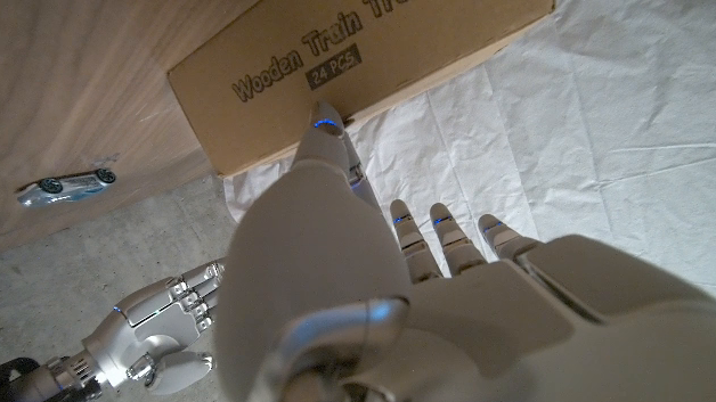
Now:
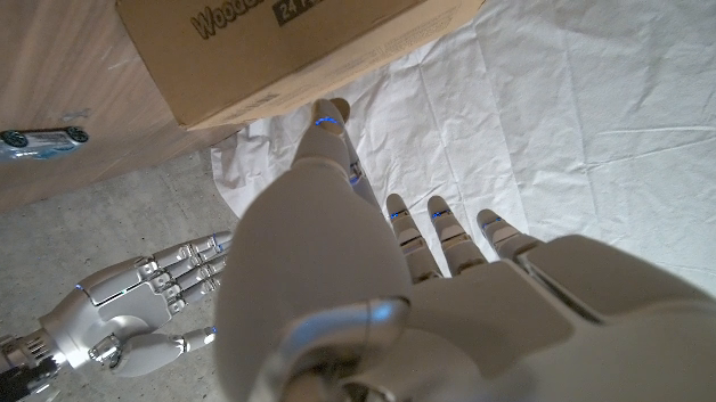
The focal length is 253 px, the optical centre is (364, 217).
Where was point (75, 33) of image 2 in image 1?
[117, 98]
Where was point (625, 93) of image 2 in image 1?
[634, 112]
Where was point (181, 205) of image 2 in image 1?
[195, 228]
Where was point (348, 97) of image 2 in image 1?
[356, 120]
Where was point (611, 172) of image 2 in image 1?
[625, 189]
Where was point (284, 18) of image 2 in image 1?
[316, 83]
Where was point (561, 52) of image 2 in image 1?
[568, 74]
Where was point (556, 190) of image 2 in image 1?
[569, 208]
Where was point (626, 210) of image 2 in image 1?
[642, 227]
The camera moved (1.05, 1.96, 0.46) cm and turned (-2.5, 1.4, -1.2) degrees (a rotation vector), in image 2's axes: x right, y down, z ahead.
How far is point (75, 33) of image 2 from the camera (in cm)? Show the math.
In image 1: (117, 98)
Lens distortion: small, but non-square pixels can throw off triangulation
Estimated depth ≈ 14.6 cm
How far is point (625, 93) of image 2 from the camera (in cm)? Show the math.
In image 1: (634, 112)
Lens distortion: small, but non-square pixels can throw off triangulation
Estimated depth ≈ 41.7 cm
